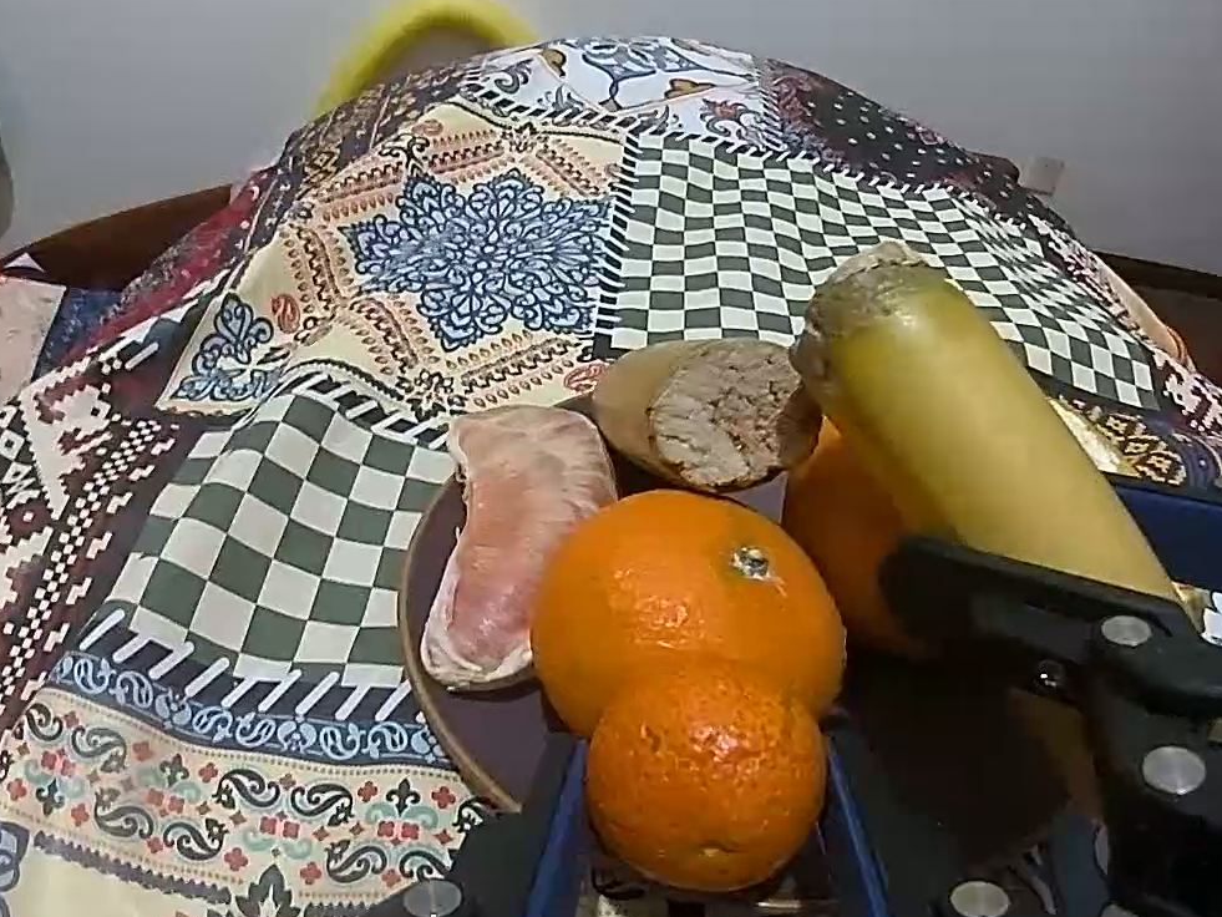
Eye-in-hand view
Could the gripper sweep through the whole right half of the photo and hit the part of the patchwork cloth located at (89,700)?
no
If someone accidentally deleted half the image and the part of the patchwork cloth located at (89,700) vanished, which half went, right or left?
left
